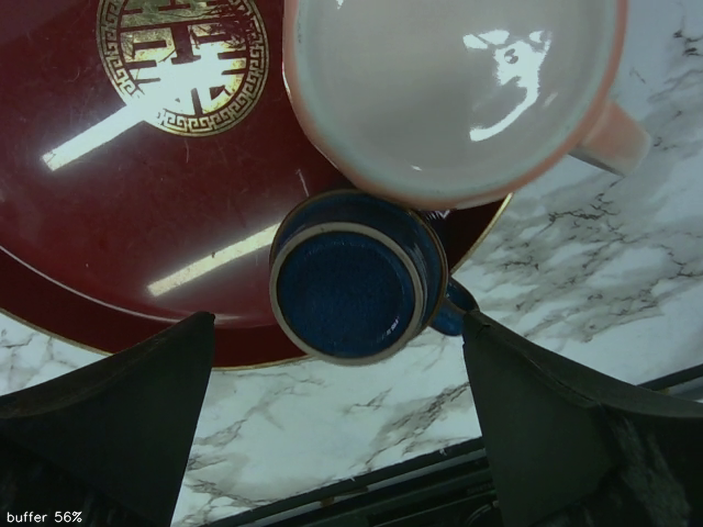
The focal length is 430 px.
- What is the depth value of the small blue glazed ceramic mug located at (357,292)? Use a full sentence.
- The depth of the small blue glazed ceramic mug located at (357,292) is 136 mm.
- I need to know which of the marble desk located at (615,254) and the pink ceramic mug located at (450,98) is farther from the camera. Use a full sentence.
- Of the marble desk located at (615,254) and the pink ceramic mug located at (450,98), the more remote from the camera is the marble desk.
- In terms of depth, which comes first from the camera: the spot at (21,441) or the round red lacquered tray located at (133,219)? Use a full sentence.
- The nearer to the camera, of the spot at (21,441) and the round red lacquered tray located at (133,219), is the spot at (21,441).
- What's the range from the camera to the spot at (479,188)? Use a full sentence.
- The spot at (479,188) has a depth from the camera of 110 mm.
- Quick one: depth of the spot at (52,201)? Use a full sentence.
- The spot at (52,201) sits 206 mm from the camera.
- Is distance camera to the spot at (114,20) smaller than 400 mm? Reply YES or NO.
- YES.
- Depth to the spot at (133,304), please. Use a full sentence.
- The distance between the camera and the spot at (133,304) comes out to 232 mm.
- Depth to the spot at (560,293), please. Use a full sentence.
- The spot at (560,293) has a depth from the camera of 244 mm.
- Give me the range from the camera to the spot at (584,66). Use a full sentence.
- The depth at the spot at (584,66) is 98 mm.
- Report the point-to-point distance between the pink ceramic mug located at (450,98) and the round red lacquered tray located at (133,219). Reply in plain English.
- Straight-line distance, the pink ceramic mug located at (450,98) to the round red lacquered tray located at (133,219): 172 mm.
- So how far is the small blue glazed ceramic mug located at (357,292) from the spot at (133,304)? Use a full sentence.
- The distance separating the small blue glazed ceramic mug located at (357,292) and the spot at (133,304) is roughly 154 mm.
